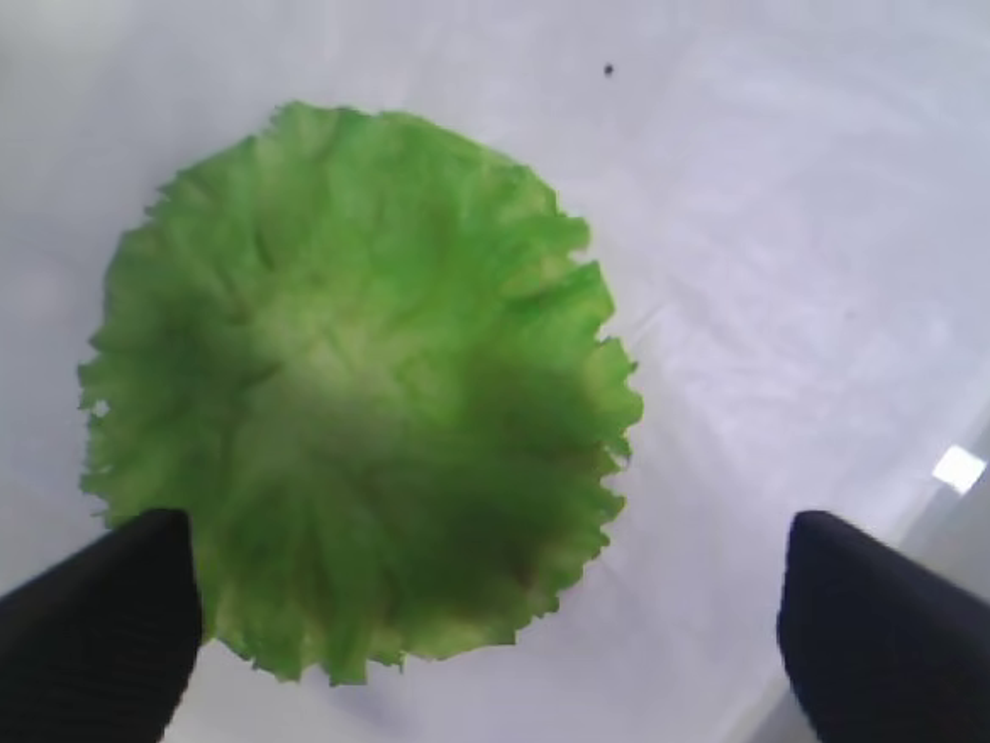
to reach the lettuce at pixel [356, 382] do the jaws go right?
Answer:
No
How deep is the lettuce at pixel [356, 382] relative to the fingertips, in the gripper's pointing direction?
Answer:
0.059 m
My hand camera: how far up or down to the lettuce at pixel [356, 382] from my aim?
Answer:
Up by 0.012 m
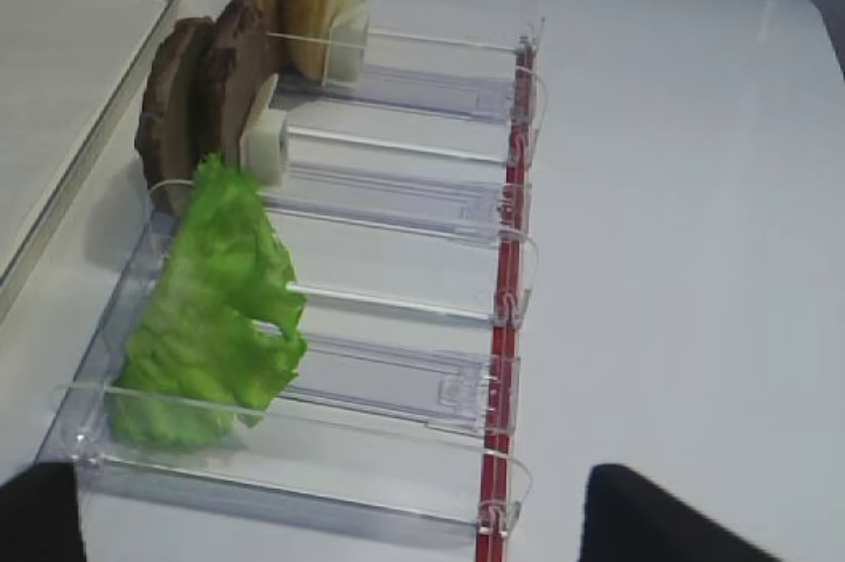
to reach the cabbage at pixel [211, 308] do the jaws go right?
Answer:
No
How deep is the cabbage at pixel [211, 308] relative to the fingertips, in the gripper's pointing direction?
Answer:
0.176 m
